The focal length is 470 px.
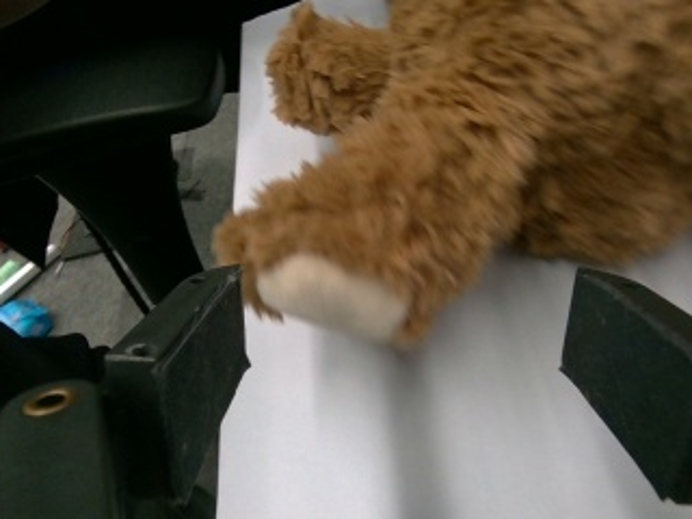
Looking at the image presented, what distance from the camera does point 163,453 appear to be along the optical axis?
2.67 inches

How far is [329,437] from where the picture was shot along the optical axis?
0.18 meters

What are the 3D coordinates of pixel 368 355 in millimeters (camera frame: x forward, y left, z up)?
(196, -10, -40)

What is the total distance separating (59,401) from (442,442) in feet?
0.45

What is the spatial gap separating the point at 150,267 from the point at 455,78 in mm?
351

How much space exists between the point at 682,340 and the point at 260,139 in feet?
0.87

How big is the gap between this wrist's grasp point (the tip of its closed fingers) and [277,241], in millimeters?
54

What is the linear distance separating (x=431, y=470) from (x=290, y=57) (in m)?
0.19

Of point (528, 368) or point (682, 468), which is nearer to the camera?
point (682, 468)

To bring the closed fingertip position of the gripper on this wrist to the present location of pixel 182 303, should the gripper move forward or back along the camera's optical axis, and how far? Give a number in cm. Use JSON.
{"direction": "back", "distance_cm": 2.9}

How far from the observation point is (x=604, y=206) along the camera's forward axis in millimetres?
172

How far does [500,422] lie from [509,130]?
0.337 ft

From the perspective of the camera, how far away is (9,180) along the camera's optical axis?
0.32 metres

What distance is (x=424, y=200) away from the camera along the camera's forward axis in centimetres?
14.9

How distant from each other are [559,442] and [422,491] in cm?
5.0

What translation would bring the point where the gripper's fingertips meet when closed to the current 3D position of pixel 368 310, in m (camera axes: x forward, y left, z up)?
(0.039, 0.004, -0.010)

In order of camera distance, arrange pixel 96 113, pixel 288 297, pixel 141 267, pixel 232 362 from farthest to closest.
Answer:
pixel 141 267
pixel 96 113
pixel 288 297
pixel 232 362

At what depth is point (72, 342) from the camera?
328 millimetres

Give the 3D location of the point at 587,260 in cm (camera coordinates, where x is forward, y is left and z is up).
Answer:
(19.4, -10.2, 0.0)

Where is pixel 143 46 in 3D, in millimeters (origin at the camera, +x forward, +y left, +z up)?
(321, 137, 145)

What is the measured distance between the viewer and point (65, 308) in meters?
1.17

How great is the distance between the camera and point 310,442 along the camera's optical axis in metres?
0.18

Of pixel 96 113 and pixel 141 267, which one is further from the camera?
pixel 141 267

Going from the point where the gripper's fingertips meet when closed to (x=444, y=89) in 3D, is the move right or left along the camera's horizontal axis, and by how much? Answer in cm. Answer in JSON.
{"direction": "right", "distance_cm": 2.2}

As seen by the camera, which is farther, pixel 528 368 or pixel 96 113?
pixel 96 113

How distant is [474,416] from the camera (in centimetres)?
17.2

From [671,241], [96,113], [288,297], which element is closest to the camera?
[288,297]
